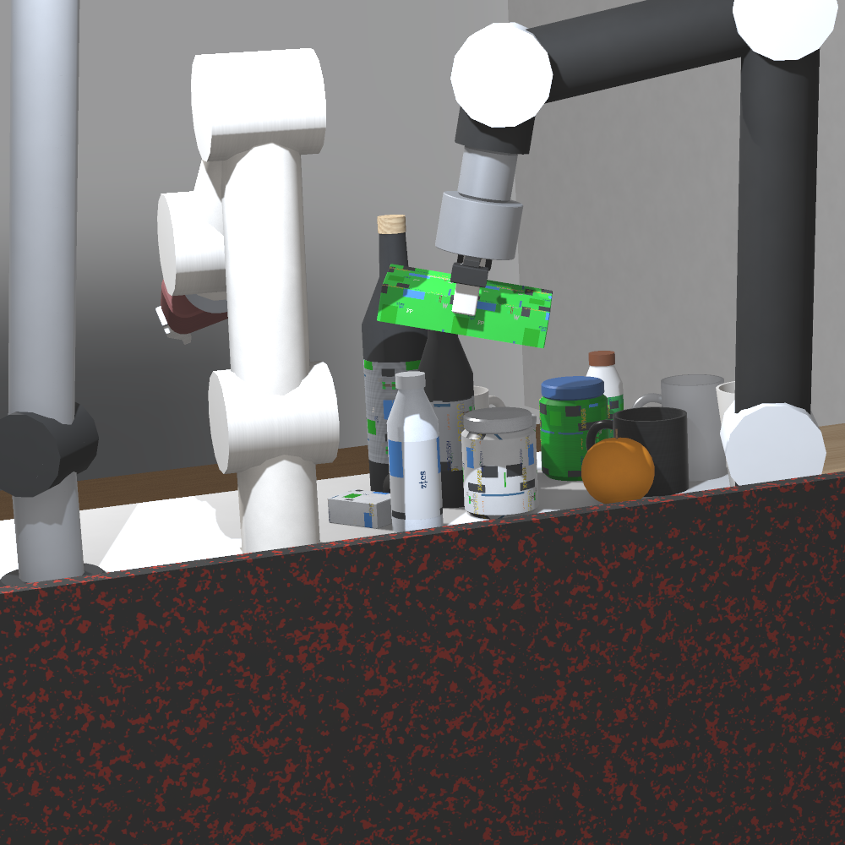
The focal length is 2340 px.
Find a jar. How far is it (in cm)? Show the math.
Position in the image: (499, 463)
Edge pixels: (462, 464), (536, 461)
Size in pixels = √((536 - 462)² + (464 - 461)²) = 74 px
True size ≈ 7.5 cm
Depth = focal length · true size / size in pixels = 2340 · 7.5 / 74 = 237.2 cm
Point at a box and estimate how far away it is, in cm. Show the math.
Position in the image: (361, 509)
Edge pixels: (328, 504), (390, 511)
Size in pixels = √((390 - 328)² + (511 - 504)²) = 62 px
True size ≈ 6.8 cm
Depth = focal length · true size / size in pixels = 2340 · 6.8 / 62 = 256.6 cm
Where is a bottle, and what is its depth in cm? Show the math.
Position in the image: (414, 457)
Edge pixels: (388, 452), (438, 449)
Size in pixels = √((438 - 388)² + (452 - 449)²) = 50 px
True size ≈ 5.1 cm
Depth = focal length · true size / size in pixels = 2340 · 5.1 / 50 = 238.7 cm
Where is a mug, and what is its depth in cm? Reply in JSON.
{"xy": [658, 441], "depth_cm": 245.4}
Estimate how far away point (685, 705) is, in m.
1.955
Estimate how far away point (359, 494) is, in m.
2.424
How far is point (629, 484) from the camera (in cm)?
239.9
